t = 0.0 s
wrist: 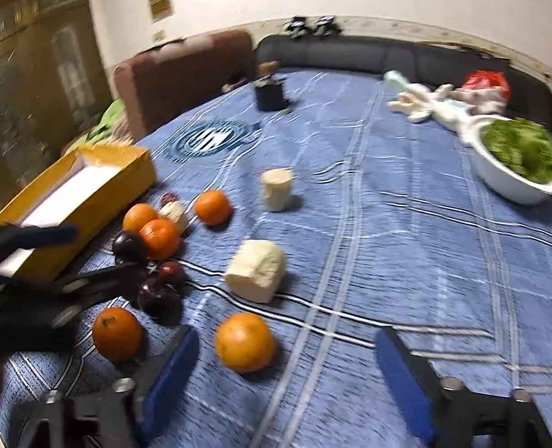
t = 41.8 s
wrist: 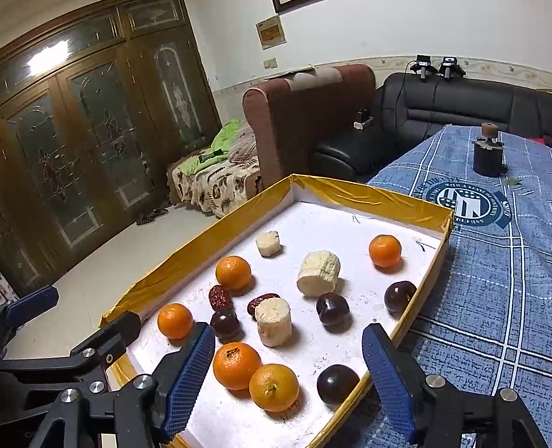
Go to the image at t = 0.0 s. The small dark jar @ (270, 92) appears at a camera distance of 0.446 meters.
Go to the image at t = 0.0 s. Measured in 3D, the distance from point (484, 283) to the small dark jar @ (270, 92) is 0.429 meters.
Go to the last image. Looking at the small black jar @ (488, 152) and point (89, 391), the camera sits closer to point (89, 391).
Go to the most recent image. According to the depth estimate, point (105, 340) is 0.115 meters from the camera.
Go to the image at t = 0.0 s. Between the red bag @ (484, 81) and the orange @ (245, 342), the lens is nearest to the orange.
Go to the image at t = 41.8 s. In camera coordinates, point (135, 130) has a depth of 2.562 meters.
